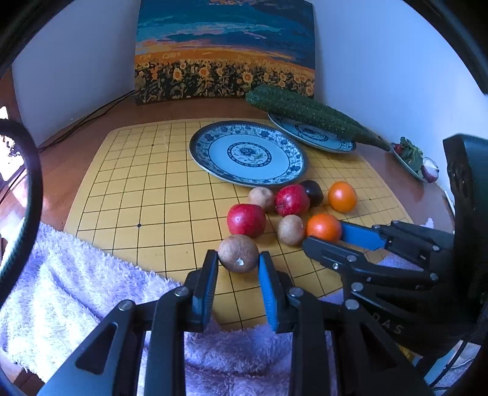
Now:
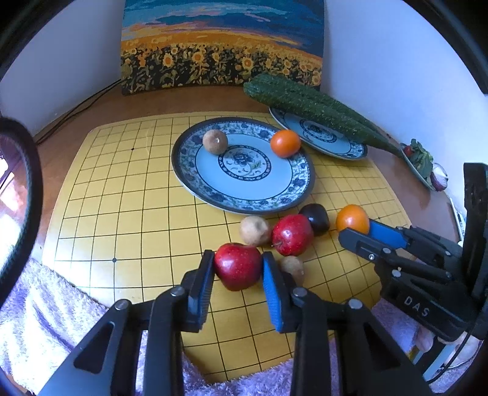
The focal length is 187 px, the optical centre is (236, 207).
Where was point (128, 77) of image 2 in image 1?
[141, 88]
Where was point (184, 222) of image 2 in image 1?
[201, 196]
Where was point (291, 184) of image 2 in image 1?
[289, 170]
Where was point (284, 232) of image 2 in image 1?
[285, 197]
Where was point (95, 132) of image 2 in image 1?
[115, 133]
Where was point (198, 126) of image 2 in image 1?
[209, 127]
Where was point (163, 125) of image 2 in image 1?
[177, 127]
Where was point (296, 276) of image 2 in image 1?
[298, 228]
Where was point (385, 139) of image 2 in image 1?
[372, 136]
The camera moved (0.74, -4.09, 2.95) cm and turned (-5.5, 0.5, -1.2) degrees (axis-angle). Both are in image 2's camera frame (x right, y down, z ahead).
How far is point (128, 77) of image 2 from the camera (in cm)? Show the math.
Match in image 1: (141, 88)
Lens distortion: too large to triangulate
Depth ≈ 26.4 cm
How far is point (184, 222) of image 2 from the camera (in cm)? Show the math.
Match in image 1: (201, 196)
Lens distortion: small
Corrected for the turn = (201, 196) rotated by (5.5, -0.5, 1.2) degrees = (199, 177)
Shift in y = 177 - 222 = -45 px
Pixels from centre = 177 - 207 = -30 px
Depth = (focal length × move down - pixels from centre × move ahead) / shift = (187 × (-4.09) - (-30) × 2.95) / (-45) = (-764.83 - (-88.5)) / (-45) = -676.33 / (-45) = 15.0 cm
